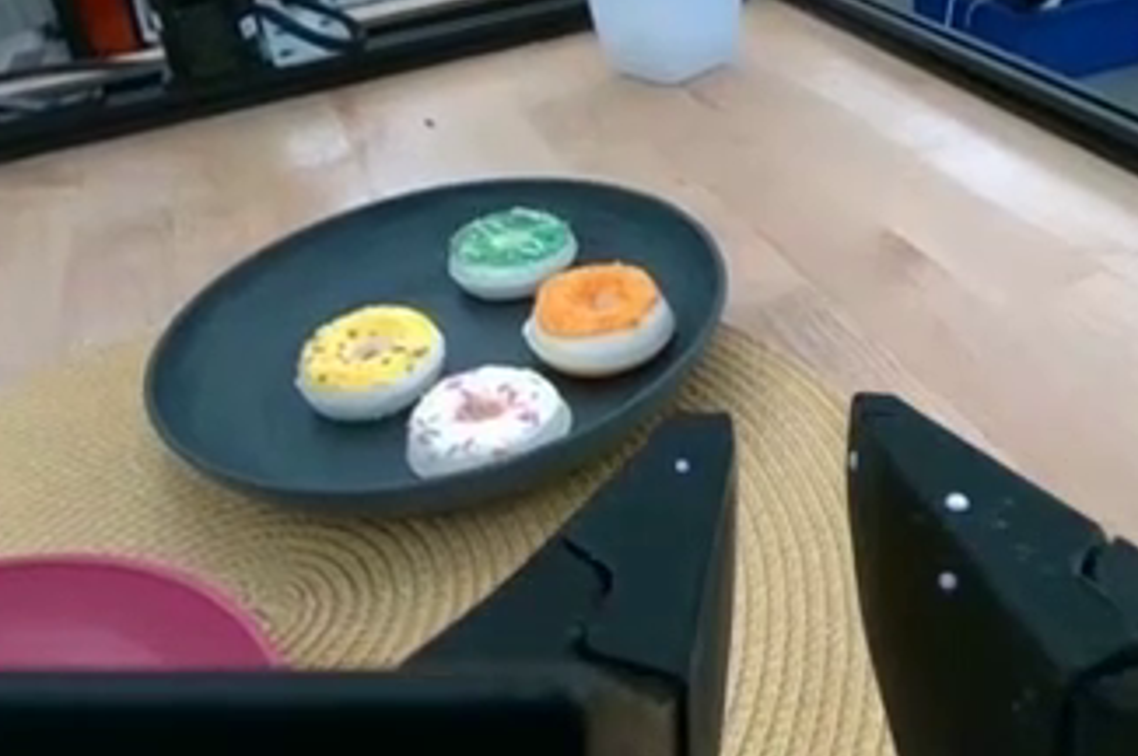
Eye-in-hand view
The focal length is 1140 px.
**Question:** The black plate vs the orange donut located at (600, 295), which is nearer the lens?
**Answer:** orange donut

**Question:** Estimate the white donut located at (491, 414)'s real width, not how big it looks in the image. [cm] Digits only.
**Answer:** 4.5

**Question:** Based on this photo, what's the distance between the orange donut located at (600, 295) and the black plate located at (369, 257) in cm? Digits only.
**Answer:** 11.6

